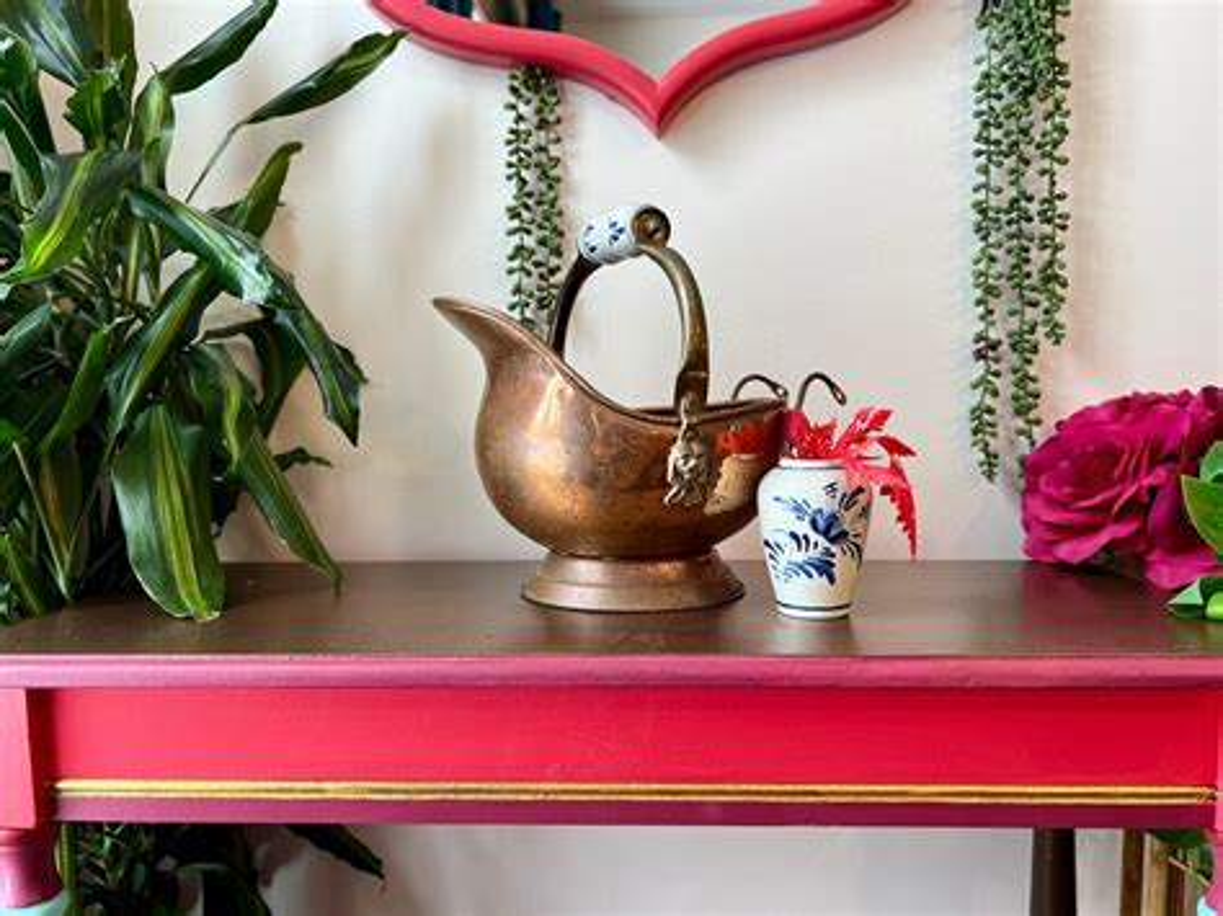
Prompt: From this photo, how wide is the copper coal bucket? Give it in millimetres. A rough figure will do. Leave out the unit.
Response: 265

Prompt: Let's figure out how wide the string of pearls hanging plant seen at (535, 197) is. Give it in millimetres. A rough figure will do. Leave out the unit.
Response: 41

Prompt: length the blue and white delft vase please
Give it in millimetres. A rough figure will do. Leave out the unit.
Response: 102

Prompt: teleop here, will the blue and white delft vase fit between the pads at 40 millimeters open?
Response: no

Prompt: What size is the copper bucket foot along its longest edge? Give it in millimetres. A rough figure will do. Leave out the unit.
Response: 153

